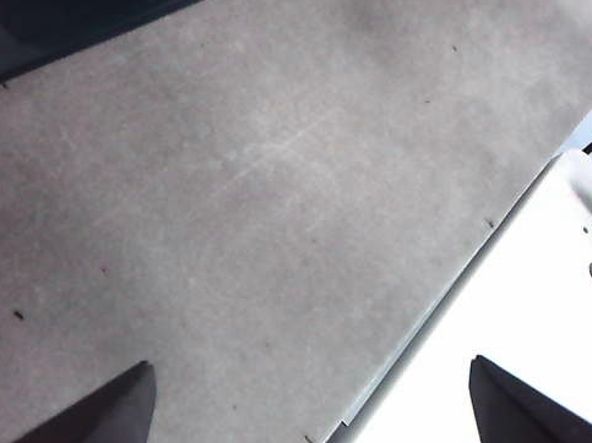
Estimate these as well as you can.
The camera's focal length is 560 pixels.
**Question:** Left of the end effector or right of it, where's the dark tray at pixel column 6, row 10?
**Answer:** left

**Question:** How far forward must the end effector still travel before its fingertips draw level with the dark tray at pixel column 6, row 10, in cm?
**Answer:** 22

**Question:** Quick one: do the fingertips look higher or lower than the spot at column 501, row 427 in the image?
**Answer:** higher

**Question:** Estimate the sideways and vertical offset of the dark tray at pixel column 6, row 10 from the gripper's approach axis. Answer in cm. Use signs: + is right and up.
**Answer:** -17, 8

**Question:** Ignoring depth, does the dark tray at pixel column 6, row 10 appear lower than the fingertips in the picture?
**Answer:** no

